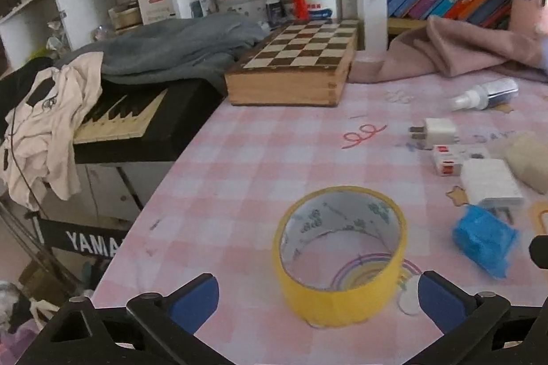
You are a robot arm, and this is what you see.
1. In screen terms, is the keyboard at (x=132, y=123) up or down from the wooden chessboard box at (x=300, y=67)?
down
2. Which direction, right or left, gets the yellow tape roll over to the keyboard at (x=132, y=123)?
left
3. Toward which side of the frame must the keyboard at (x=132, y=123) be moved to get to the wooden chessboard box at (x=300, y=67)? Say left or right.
right
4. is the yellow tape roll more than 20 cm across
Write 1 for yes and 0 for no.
0
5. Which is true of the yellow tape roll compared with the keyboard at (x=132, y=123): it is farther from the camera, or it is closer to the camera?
closer
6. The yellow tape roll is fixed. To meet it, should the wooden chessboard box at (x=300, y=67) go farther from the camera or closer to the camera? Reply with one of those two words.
closer
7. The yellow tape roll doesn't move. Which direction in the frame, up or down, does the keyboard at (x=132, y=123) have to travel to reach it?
down
